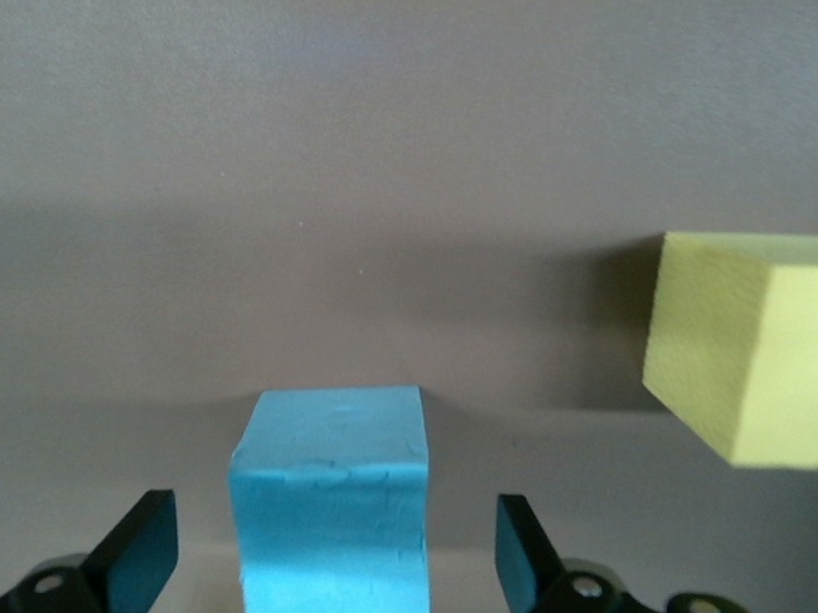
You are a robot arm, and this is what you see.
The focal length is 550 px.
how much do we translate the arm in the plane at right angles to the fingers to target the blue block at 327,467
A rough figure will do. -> 0.00 m to the left, 0.01 m up
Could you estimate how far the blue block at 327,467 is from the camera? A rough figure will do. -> 0.17 m
